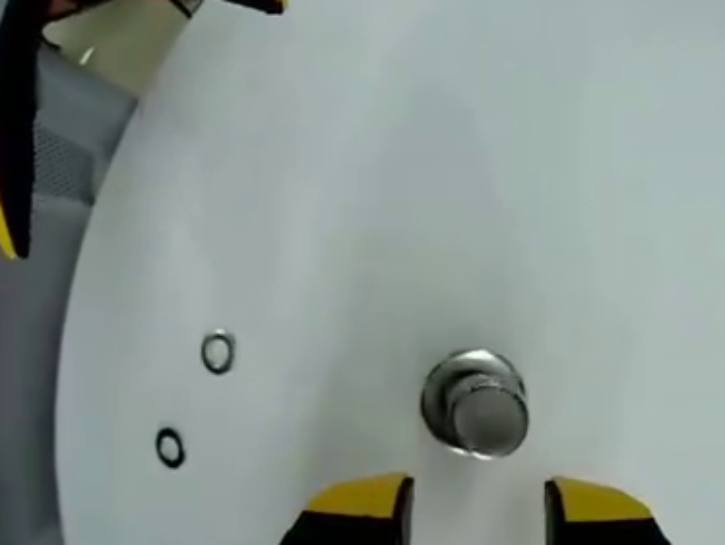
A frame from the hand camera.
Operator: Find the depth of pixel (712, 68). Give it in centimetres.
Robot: 15.5 centimeters
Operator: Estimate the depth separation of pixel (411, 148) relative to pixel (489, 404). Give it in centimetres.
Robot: 9.1 centimeters
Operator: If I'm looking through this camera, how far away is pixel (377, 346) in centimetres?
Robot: 15.7 centimeters
